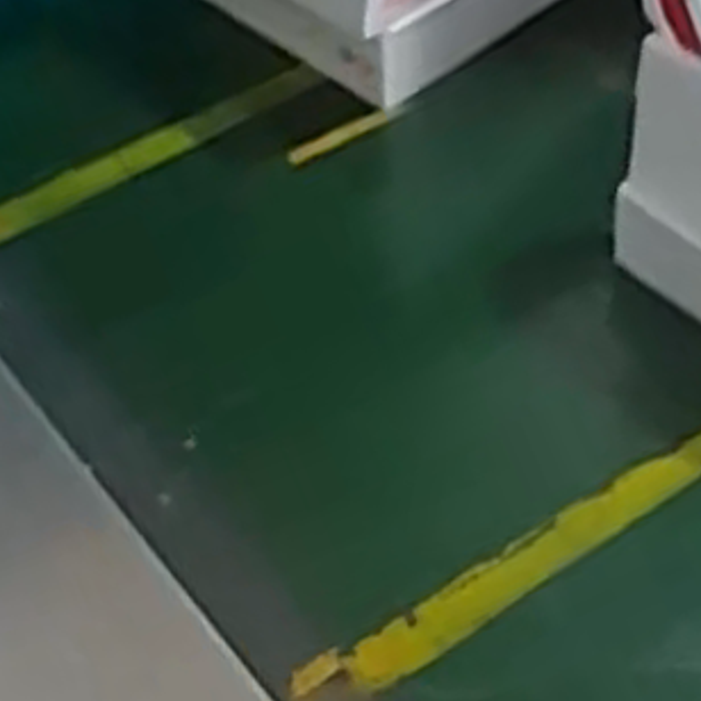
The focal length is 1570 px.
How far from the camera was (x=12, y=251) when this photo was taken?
85.4 centimetres

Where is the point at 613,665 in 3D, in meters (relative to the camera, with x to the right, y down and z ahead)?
(0.111, 0.133, 0.651)

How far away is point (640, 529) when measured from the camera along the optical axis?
2.295 ft

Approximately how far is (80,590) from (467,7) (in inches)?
17.08

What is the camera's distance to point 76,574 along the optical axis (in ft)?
2.213

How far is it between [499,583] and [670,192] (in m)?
0.216

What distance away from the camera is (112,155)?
35.66 inches

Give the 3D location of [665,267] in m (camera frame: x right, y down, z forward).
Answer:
(0.160, -0.042, 0.794)

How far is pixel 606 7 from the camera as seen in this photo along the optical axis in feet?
3.362

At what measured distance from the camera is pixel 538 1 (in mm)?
976

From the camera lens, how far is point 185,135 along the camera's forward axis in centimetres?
91.7

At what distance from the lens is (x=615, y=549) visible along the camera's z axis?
27.29 inches

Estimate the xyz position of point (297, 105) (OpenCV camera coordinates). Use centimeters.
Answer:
(-3.0, -13.9, 93.2)

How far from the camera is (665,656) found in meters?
0.653
